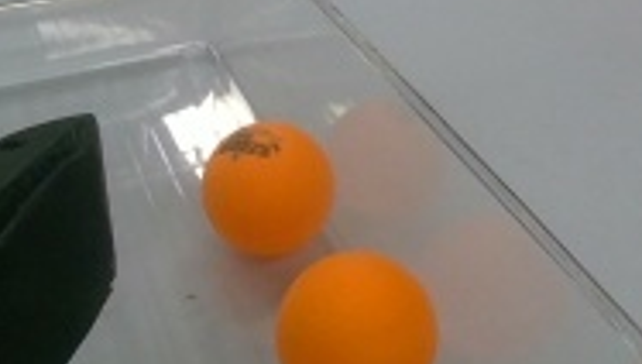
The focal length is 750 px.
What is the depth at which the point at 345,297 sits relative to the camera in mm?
177

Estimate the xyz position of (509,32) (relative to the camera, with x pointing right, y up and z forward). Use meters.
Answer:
(0.094, 0.074, 0.357)

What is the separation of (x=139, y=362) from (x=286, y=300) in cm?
5.3

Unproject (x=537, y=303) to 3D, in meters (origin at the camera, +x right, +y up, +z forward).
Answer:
(0.044, -0.025, 0.153)

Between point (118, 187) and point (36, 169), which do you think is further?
point (118, 187)

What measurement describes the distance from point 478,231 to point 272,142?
7.1 centimetres

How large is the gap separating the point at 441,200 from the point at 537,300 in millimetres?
37

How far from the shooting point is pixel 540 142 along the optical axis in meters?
0.292

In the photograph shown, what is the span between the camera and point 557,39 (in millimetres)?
353

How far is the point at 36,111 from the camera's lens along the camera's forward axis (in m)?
0.296

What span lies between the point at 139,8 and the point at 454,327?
0.199 m

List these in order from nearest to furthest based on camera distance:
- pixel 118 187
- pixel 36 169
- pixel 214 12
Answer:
1. pixel 36 169
2. pixel 118 187
3. pixel 214 12

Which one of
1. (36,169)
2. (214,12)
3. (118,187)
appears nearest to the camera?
(36,169)

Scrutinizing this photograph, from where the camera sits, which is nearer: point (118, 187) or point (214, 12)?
point (118, 187)

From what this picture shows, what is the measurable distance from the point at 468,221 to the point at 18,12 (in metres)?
0.214

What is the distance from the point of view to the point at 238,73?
0.312 meters

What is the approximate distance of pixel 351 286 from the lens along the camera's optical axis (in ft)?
0.585

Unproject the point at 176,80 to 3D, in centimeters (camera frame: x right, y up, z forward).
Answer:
(-6.0, 4.3, 31.5)

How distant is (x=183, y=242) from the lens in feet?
0.810

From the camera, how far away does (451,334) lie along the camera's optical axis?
7.96 inches

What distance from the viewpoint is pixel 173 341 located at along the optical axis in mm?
219

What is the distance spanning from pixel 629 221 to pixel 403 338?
4.95 inches
